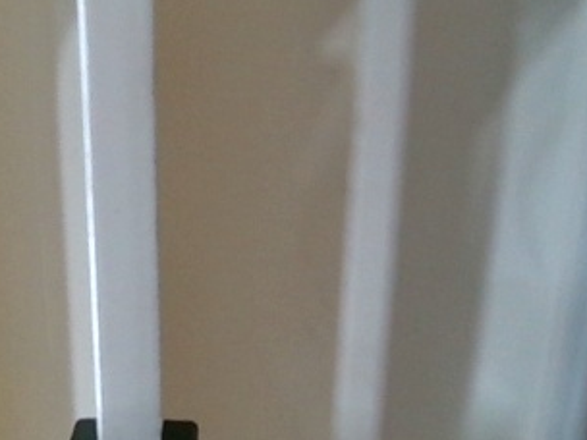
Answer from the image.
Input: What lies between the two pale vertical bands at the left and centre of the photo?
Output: A tan or brown area.
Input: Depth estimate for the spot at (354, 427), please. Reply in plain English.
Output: It's 8.7 inches away.
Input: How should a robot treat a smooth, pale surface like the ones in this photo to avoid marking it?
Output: Touch it gently, without scraping.
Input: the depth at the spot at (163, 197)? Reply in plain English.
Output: About 10.1 inches from the camera.
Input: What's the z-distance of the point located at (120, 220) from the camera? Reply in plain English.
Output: It's about 4.9 inches away.
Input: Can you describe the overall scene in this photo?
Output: The view is a blurry close-up of tan or brown surfaces crossed by pale, whitish-grey vertical bands. A thin bright line runs down the left side, and the right side fades into a hazy bluish-grey. Two small dark shapes poke in at the bottom edge, towards the left.
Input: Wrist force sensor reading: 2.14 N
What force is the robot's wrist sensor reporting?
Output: The wrist force sensor reports 2.14 N.
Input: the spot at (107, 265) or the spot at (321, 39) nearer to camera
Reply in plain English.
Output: That would be the spot at (107, 265).
